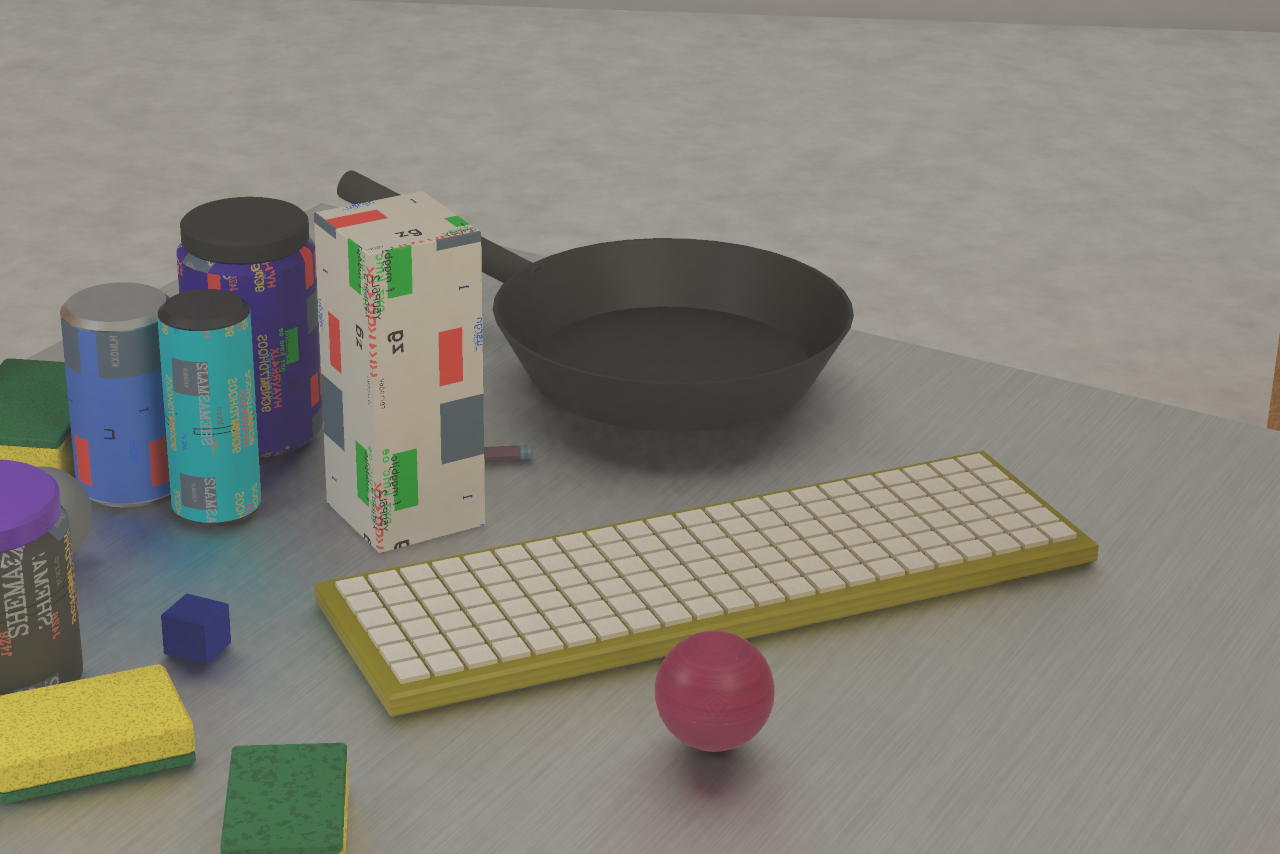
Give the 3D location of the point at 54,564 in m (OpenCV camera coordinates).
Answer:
(-0.299, 0.070, 1.327)

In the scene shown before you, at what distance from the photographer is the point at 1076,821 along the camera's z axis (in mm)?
1281

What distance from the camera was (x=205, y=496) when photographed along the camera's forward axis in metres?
1.525

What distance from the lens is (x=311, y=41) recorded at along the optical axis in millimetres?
4379

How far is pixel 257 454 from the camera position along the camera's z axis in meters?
1.541

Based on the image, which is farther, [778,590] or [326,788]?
[778,590]

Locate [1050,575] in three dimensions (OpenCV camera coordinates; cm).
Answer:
(23.7, 8.6, 150.1)

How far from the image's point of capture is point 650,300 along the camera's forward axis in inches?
71.92

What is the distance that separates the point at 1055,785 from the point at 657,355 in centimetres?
53.8

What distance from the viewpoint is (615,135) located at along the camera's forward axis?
3988 millimetres

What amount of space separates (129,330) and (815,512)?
41.4 cm

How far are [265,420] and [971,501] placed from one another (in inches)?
17.13

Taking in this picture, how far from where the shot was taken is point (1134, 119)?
13.409ft

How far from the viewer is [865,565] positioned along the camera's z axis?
58.26 inches

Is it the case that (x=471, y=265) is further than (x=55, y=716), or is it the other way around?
(x=471, y=265)

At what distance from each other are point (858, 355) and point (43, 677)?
25.59 inches

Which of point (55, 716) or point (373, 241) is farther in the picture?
point (373, 241)
